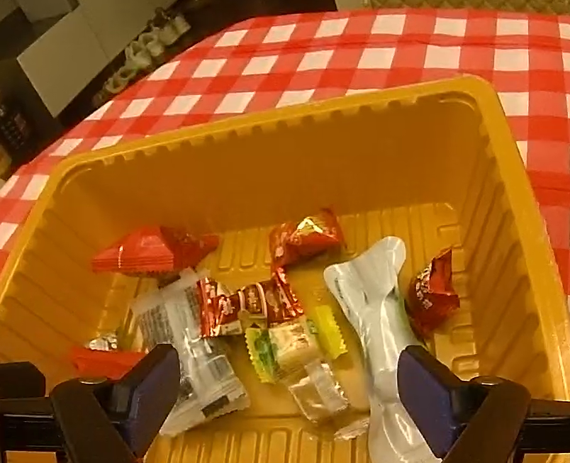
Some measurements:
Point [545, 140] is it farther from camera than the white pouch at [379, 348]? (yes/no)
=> Yes.
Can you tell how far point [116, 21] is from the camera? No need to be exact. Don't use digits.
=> Two thousand two hundred ten millimetres.
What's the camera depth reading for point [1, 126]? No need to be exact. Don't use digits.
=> One thousand nine hundred ninety-six millimetres.
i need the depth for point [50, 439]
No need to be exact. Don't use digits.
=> Eighty-one millimetres.
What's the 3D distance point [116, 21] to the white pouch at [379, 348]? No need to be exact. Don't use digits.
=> Two thousand three hundred seventy-one millimetres.
